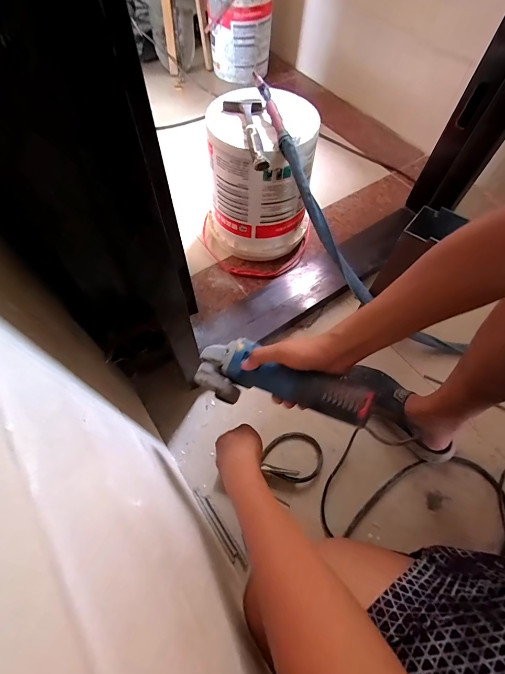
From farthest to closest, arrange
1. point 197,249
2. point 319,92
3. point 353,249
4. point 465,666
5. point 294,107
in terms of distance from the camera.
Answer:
1. point 319,92
2. point 197,249
3. point 353,249
4. point 294,107
5. point 465,666

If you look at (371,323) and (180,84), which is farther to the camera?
(180,84)

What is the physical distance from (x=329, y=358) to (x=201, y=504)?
45.9cm

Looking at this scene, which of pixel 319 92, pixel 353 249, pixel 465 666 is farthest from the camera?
pixel 319 92

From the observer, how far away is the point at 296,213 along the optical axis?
2.866ft

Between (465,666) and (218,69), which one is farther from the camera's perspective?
(218,69)

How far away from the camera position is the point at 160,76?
1.49 meters

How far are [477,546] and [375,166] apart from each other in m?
1.22

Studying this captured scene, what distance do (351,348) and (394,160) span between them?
111.8cm

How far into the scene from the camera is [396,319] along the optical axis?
1.266 feet

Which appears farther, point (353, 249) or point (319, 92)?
point (319, 92)

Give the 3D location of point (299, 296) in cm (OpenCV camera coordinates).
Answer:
(13.1, -11.4, 87.7)

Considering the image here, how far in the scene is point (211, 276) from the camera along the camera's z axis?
0.96 metres

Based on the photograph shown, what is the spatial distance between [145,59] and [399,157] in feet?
4.15

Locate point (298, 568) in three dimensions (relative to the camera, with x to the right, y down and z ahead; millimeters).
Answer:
(43, 217, 293)

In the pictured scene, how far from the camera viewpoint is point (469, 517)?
2.201 feet

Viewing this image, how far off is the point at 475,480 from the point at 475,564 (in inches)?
15.34

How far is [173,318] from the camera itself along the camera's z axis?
24.14 inches

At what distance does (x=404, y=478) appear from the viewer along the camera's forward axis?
2.295 feet

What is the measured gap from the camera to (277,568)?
0.29 meters

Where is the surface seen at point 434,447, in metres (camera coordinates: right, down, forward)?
(0.393, 0.239, 0.676)

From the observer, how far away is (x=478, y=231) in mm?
325

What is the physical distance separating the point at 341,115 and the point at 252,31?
0.55 m
